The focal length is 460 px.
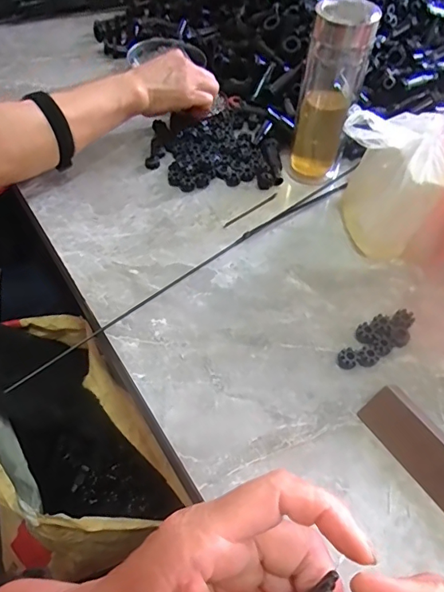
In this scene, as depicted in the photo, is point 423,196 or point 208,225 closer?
point 423,196

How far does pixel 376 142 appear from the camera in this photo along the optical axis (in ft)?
1.549

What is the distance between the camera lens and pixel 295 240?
55.4 cm

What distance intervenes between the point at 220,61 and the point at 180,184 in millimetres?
247

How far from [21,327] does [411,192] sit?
21.36 inches

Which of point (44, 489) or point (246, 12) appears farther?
point (246, 12)

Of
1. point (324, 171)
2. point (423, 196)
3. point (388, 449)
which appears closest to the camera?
point (388, 449)

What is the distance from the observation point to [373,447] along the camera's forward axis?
1.267 ft

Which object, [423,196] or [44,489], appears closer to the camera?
[423,196]

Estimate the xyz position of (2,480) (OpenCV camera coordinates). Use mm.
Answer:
(-268, 226, 516)

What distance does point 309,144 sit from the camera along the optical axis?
0.595 meters

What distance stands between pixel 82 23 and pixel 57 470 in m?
0.796

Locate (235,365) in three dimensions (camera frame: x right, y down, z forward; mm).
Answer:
(12, 69, 435)

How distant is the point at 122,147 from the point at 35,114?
16.6 cm

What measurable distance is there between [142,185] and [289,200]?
187mm

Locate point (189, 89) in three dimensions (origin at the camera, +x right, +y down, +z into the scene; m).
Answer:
(-0.044, -0.257, 0.629)

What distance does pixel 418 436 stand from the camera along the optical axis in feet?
1.256

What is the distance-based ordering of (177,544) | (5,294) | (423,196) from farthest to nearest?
1. (5,294)
2. (423,196)
3. (177,544)

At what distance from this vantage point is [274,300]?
49.3cm

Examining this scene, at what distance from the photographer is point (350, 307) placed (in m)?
0.485

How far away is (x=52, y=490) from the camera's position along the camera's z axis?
64.2 centimetres

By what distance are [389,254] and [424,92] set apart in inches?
11.25

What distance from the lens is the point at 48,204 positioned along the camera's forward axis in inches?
23.13
